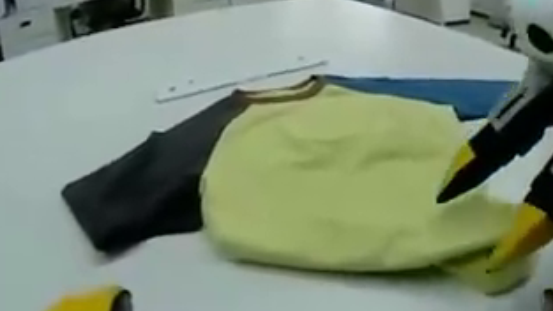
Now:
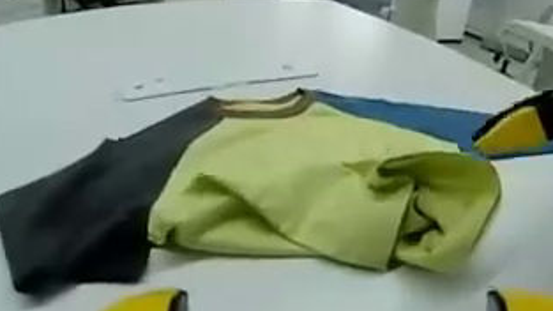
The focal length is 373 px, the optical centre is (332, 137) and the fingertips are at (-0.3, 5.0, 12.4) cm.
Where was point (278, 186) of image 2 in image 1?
[303, 159]
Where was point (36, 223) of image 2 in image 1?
[107, 198]
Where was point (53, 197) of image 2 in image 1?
[119, 177]
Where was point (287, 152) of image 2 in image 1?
[307, 129]
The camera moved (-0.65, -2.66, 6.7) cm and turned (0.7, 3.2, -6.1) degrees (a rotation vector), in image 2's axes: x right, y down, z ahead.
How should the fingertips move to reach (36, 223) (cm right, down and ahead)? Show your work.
Match in image 1: (107, 198)
Lens distortion: too large to triangulate
Depth ≈ 20.4 cm
Right of the camera ≈ -21.8 cm
Down from the camera ≈ 6.3 cm
From the fingertips = (right, down, depth) - fingertips = (-21.8, 6.3, 20.4) - (-0.3, 5.0, 12.4) = (-21.5, 1.3, 8.0) cm
Between the fingers? no
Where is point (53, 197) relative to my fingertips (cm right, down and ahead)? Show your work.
Match in image 1: (119, 177)
Lens distortion: too large to triangulate
Depth ≈ 23.1 cm
Right of the camera ≈ -22.1 cm
Down from the camera ≈ 4.7 cm
From the fingertips = (right, down, depth) - fingertips = (-22.1, 4.7, 23.1) - (-0.3, 5.0, 12.4) = (-21.8, -0.3, 10.7) cm
Between the fingers? no
